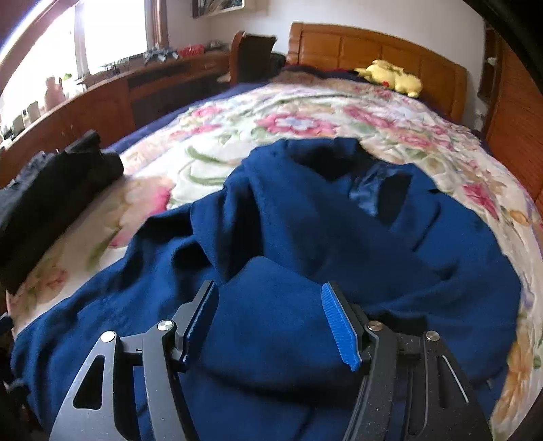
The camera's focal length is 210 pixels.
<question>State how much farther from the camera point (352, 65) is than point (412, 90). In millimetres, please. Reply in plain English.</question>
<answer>Around 191 millimetres, I think.</answer>
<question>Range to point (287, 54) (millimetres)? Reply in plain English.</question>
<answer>It's 1145 millimetres away.</answer>
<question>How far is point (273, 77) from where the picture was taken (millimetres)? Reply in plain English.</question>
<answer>Approximately 1073 millimetres.</answer>
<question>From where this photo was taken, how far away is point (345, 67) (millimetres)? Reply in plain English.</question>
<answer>Depth: 1046 millimetres.</answer>
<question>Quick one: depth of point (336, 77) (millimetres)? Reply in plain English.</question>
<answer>Point (336, 77) sits about 988 millimetres away.</answer>
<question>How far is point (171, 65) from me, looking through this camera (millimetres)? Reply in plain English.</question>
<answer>908 millimetres, roughly.</answer>
